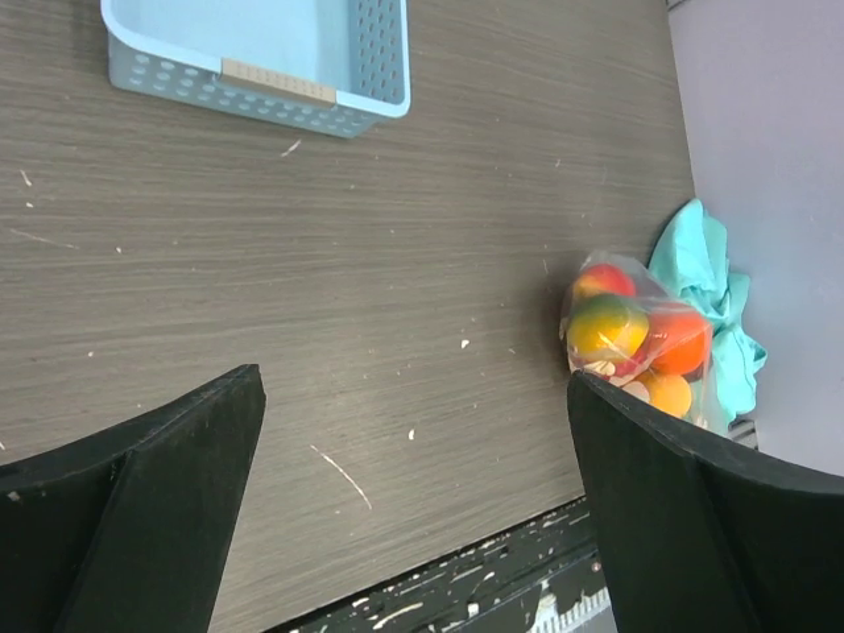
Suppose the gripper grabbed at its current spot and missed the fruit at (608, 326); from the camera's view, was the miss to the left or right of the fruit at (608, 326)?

left

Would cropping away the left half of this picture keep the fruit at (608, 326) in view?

yes

